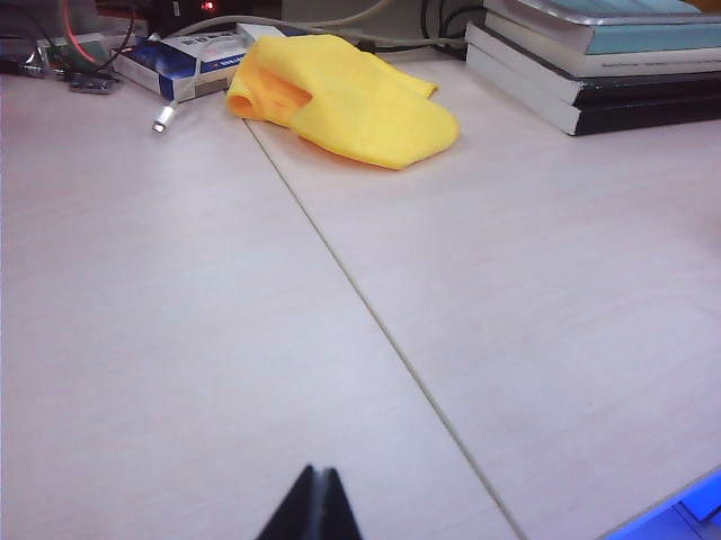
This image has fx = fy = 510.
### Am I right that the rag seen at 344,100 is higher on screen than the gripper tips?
yes

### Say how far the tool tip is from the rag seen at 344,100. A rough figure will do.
about 40 centimetres

